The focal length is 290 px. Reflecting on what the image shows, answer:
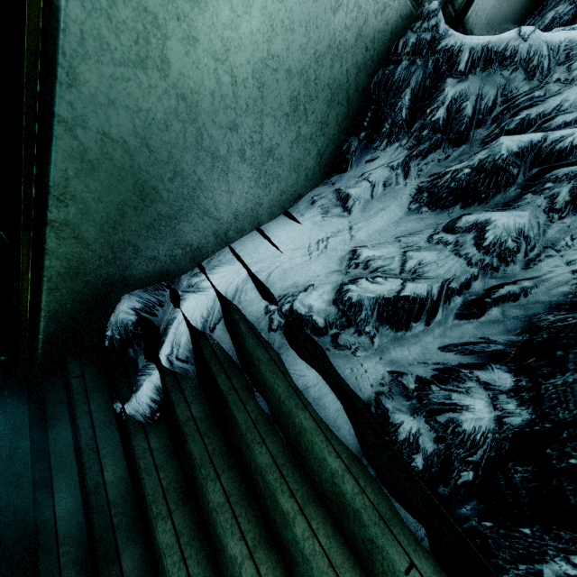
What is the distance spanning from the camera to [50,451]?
4.32 ft

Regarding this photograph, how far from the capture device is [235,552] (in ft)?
3.15

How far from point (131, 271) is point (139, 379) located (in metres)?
0.55

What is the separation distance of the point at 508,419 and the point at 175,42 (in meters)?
1.66

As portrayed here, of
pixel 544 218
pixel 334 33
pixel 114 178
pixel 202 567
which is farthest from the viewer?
pixel 334 33

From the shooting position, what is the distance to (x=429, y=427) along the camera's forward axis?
0.97 m

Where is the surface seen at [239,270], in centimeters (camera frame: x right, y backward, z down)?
(-28, -165, -11)

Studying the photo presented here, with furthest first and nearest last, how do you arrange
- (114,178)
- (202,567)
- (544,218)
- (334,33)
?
(334,33) > (114,178) > (544,218) > (202,567)

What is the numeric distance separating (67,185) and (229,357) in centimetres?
99

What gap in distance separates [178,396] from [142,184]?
969 millimetres

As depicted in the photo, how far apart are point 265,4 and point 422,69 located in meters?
0.88

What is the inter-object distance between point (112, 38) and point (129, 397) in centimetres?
141

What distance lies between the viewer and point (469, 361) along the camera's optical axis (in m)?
1.01

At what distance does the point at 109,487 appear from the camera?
1187 millimetres

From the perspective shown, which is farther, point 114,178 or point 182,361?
point 182,361

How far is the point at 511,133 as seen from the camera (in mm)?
1273

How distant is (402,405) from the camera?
1051mm

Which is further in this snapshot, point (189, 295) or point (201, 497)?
point (189, 295)

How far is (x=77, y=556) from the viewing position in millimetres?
1099

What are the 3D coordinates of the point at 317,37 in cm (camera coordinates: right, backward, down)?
(13, -131, -114)

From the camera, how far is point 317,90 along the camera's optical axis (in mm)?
1469

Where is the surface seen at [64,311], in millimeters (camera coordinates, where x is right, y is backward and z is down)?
(-1129, -1454, 116)

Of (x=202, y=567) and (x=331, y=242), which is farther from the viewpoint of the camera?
(x=331, y=242)
